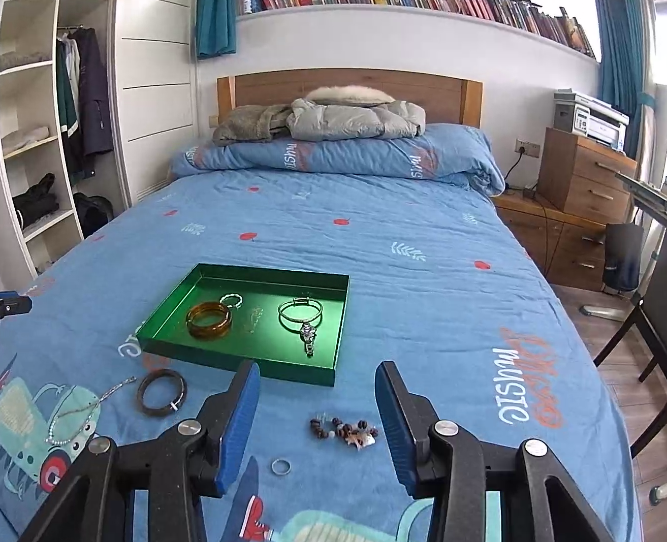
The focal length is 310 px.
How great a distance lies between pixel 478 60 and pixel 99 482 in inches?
79.19

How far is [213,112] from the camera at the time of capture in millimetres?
1797

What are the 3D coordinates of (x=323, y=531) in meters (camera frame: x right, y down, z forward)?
(-0.006, 0.246, 0.221)

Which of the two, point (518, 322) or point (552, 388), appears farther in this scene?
point (518, 322)

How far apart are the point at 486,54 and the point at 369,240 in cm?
152.3

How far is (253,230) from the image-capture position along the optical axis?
0.787 m

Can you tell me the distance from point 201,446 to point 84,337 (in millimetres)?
545

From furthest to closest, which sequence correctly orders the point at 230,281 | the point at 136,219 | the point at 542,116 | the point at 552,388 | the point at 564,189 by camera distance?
1. the point at 542,116
2. the point at 564,189
3. the point at 136,219
4. the point at 230,281
5. the point at 552,388

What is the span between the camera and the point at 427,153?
123.6cm

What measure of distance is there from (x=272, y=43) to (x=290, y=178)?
1.046 meters

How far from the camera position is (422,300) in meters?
0.547

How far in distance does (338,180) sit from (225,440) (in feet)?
4.030

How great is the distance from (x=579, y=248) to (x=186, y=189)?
2.000m

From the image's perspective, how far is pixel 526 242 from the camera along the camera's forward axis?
4.590 ft

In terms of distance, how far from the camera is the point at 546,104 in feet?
4.454

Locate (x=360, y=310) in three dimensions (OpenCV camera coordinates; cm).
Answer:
(4.5, 6.5, 52.1)

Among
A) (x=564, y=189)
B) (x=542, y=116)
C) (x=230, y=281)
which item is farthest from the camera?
(x=542, y=116)

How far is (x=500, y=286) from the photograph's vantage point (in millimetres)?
602

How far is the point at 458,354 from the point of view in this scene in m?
0.431

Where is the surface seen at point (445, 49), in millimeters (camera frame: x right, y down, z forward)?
(644, -1256, 1359)

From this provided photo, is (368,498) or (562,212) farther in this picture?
(562,212)

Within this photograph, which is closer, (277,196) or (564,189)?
(277,196)

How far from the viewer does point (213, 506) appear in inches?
9.12
